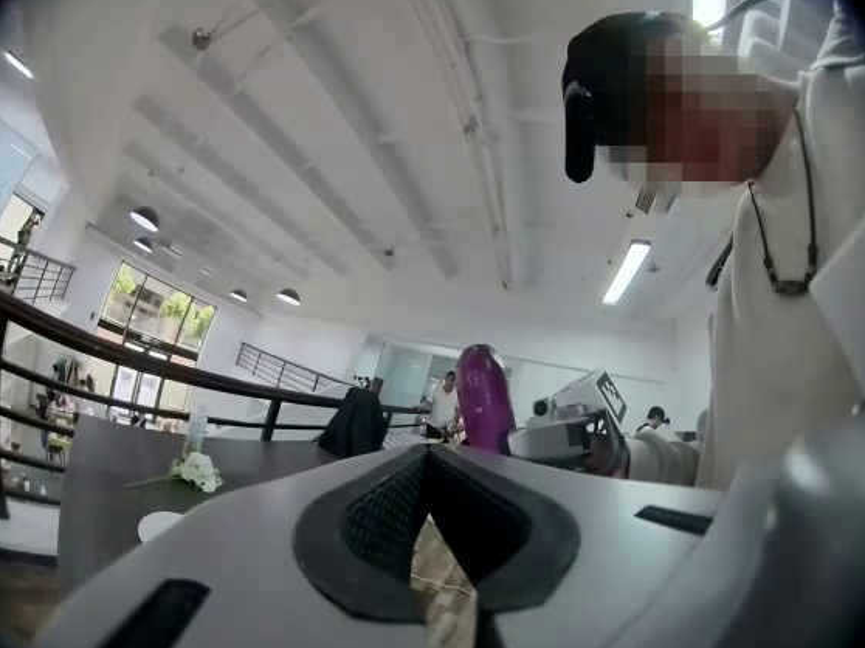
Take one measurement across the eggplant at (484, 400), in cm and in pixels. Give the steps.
Actual size ≈ 4.1 cm
Edge pixels: (459, 404), (509, 397)
Apparent size = sqrt((509 - 459)^2 + (404 - 397)^2) = 50 px
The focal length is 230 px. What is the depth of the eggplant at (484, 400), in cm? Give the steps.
Depth = focal length * actual size / apparent size = 230 * 4.1 / 50 = 18.9 cm
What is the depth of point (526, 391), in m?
3.550
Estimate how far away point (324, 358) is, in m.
5.325
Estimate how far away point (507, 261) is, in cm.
319.2
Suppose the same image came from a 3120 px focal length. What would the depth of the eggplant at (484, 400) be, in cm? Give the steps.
Depth = focal length * actual size / apparent size = 3120 * 4.1 / 50 = 255.8 cm
